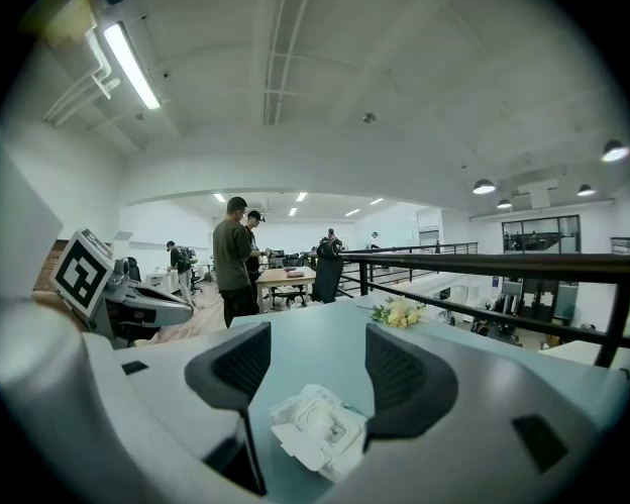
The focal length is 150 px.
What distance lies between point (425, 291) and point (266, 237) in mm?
5285

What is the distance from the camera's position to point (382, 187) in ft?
9.75

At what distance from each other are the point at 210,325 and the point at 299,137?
3.53 meters

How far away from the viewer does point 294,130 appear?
93.25 inches

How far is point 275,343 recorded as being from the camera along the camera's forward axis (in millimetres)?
469

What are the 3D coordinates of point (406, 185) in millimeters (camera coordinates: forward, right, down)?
(3141, 2175, -1593)

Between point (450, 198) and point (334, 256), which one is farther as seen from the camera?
point (450, 198)

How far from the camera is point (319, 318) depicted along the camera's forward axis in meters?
0.66

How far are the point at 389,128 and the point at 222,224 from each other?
371.6 cm

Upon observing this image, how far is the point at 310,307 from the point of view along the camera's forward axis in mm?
807

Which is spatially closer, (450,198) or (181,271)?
(181,271)

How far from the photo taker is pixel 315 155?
2.51 m

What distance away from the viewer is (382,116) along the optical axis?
217.7cm

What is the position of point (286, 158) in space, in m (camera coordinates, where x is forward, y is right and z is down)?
(2.377, -0.501, -1.628)

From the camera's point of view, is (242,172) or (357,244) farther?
(357,244)

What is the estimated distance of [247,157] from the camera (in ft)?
7.21

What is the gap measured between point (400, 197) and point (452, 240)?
3.00 metres

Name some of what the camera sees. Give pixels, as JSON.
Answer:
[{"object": "pack", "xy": [319, 429]}]
